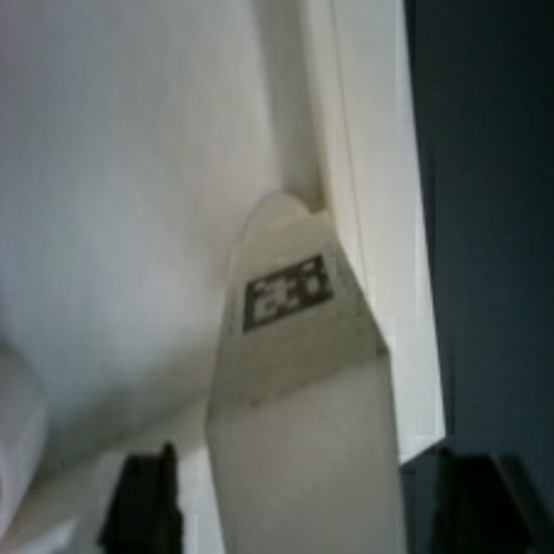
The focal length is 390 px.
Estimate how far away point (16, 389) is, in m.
0.142
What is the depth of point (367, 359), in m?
0.064
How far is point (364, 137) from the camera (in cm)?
12.0
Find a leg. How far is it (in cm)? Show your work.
Location: (293, 372)
Endpoints: (212, 384), (389, 369)
Span in pixels = √((389 − 212)² + (384 − 369)²) = 178 px
True span ≈ 3.1 cm
Distance = focal length × true span ÷ span in pixels = 390 × 3.1 ÷ 178 = 6.8 cm
